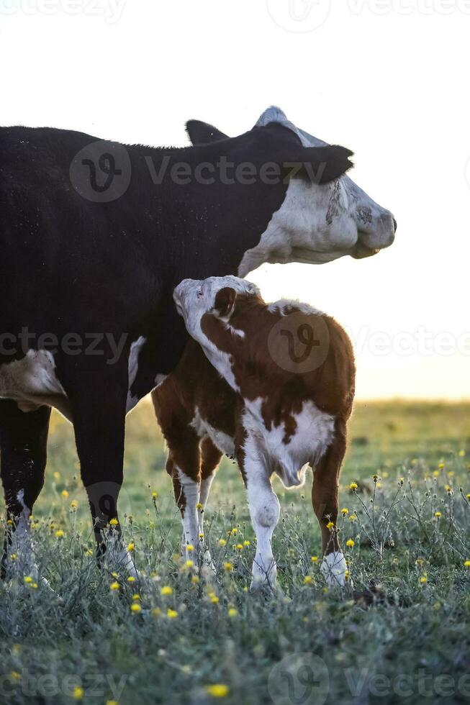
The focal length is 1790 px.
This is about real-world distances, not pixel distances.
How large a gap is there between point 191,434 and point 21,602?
10.7ft

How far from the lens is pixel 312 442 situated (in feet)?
33.5

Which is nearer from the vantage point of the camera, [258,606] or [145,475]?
[258,606]

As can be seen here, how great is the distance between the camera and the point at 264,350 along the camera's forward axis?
1053 centimetres

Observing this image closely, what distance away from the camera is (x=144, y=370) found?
435 inches

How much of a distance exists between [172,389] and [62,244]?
2291 mm

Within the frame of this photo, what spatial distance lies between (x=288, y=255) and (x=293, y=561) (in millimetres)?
2385

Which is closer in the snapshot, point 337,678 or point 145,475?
point 337,678

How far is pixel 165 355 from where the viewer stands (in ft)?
36.9

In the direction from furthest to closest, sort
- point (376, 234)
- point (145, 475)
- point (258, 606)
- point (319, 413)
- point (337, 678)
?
point (145, 475), point (376, 234), point (319, 413), point (258, 606), point (337, 678)

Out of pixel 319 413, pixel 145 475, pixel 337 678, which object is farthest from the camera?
pixel 145 475

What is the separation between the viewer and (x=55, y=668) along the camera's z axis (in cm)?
682

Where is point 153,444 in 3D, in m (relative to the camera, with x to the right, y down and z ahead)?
(-1.53, 1.73, 33.53)

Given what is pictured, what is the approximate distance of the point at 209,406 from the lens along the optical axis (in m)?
11.4

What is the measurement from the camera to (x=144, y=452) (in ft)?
101

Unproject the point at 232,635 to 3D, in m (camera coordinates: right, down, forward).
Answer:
(-0.01, 1.17, 7.38)

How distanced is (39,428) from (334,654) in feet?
18.7

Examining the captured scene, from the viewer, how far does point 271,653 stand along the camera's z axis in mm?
6934

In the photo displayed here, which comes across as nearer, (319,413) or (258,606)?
(258,606)

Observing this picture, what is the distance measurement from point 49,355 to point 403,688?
4.29 meters

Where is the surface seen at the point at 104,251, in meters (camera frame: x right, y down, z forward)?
(-0.75, -0.58, 10.27)

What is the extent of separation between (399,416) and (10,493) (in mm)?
29103

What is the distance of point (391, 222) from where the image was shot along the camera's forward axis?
13.3m
